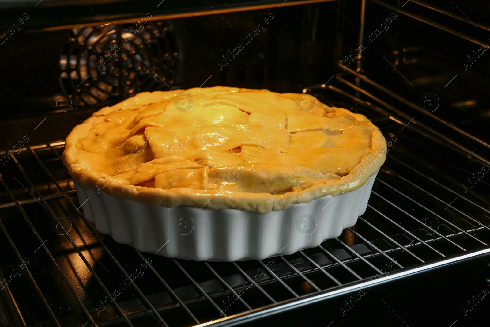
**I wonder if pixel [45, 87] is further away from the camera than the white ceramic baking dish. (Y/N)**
Y.

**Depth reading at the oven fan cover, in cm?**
88.1 cm.

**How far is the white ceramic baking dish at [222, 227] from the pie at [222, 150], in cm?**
7.7 cm.

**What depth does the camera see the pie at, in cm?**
68.2 cm.

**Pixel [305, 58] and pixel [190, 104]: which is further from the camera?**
Pixel [305, 58].

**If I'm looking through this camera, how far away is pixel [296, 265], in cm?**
68.4 cm.

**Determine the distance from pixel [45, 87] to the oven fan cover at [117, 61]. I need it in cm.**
8.8 cm.

